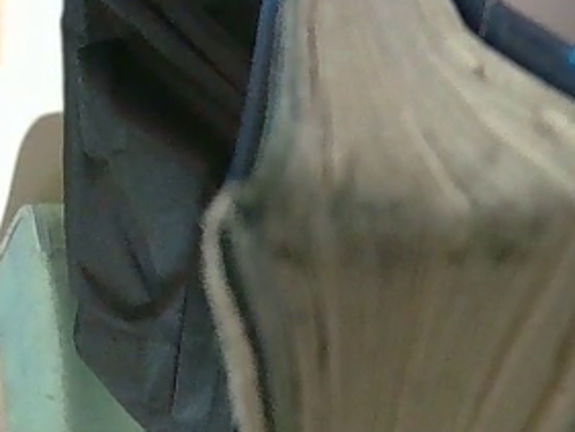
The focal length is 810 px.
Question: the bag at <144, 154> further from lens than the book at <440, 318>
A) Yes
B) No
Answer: A)

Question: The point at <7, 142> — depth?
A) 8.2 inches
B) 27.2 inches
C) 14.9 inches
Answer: B)

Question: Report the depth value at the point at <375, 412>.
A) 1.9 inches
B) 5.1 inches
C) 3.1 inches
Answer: A)

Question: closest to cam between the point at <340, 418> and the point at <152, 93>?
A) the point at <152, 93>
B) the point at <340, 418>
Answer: B)

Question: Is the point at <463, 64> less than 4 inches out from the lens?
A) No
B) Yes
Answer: B)

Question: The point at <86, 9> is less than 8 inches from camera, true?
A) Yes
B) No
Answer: B)

